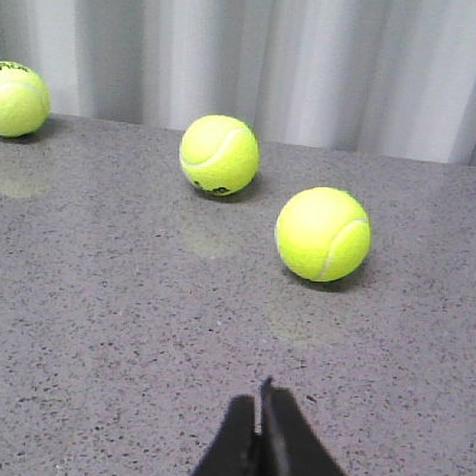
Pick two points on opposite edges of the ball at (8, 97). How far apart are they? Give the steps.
Actual span ≈ 6.5 cm
Endpoints: (8, 62), (8, 137)
Apparent span = 137 − 62 = 75 px
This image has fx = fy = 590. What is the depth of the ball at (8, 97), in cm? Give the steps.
Depth = focal length × actual span ÷ apparent span = 590 × 6.5 ÷ 75 = 51.1 cm
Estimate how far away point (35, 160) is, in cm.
53.1
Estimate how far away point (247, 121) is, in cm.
64.6
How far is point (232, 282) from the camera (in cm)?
41.4
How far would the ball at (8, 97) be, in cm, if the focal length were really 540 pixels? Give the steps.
Depth = focal length × actual span ÷ apparent span = 540 × 6.5 ÷ 75 = 46.8 cm
